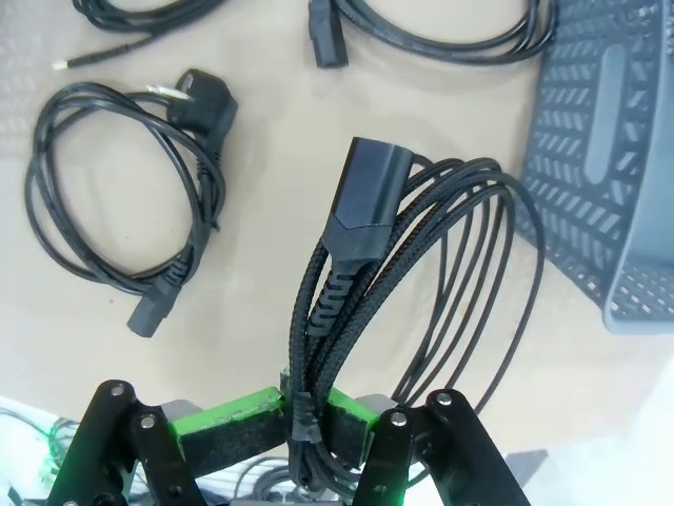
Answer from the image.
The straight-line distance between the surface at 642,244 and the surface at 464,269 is 0.20 meters.
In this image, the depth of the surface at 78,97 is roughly 0.18 meters.
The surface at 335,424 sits 0.11 meters from the camera.
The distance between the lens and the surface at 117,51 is 0.19 meters.
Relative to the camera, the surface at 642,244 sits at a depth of 0.29 meters.
